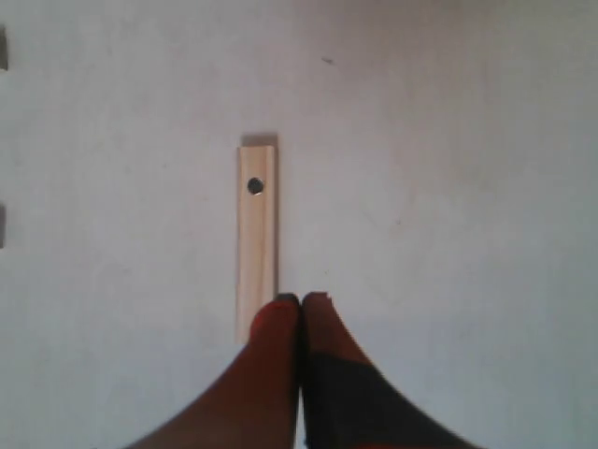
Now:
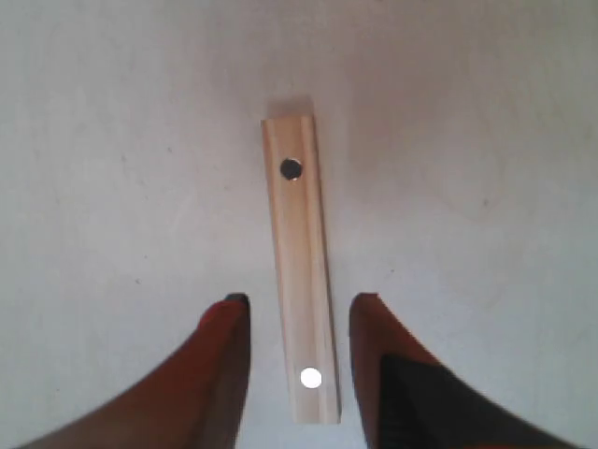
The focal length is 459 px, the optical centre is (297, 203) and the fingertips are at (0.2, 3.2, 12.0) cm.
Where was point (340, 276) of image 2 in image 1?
[286, 275]
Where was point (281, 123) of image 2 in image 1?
[252, 151]
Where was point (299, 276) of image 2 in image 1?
[254, 271]
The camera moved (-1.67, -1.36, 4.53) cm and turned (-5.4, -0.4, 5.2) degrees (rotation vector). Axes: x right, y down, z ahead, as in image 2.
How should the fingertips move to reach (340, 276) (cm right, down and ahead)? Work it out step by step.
In image 1: (286, 275)
Lens distortion: small
Corrected for the turn = (286, 275) rotated by (5.4, 0.4, -5.2) degrees = (294, 232)
Parallax in x = 294 - 340 = -46 px
Pixels from centre = 294 - 297 = -3 px
Depth = (focal length × move right - pixels from centre × move ahead) / parallax = (459 × (-1.67) - (-3) × 4.53) / (-46) = (-766.53 - (-13.59)) / (-46) = -752.94 / (-46) = 16.4 cm
Right of the camera = (x - centre x) × depth / focal length = (340 - 297) × 16.4 / 459 = 1.5 cm
Down from the camera = (y - centre y) × depth / focal length = (276 - 203) × 16.4 / 459 = 2.6 cm
From the fingertips = (right, down, depth) - fingertips = (1.5, 2.6, 16.4) - (0.2, 3.2, 12.0) = (1.3, -0.6, 4.4) cm
Is that point where the fingertips would close? no
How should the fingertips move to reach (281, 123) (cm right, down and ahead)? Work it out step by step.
In image 1: (252, 151)
Lens distortion: small
Corrected for the turn = (252, 151) rotated by (5.4, 0.4, -5.2) degrees = (248, 111)
Parallax in x = 248 - 281 = -33 px
Pixels from centre = 248 - 297 = -49 px
Depth = (focal length × move right - pixels from centre × move ahead) / parallax = (459 × (-1.67) - (-49) × 4.53) / (-33) = (-766.53 - (-221.97)) / (-33) = -544.56 / (-33) = 16.5 cm
Right of the camera = (x - centre x) × depth / focal length = (281 - 297) × 16.5 / 459 = -0.6 cm
Down from the camera = (y - centre y) × depth / focal length = (123 - 203) × 16.5 / 459 = -2.9 cm
From the fingertips = (right, down, depth) - fingertips = (-0.6, -2.9, 16.5) - (0.2, 3.2, 12.0) = (-0.8, -6.1, 4.5) cm
Is that point where the fingertips would close? no
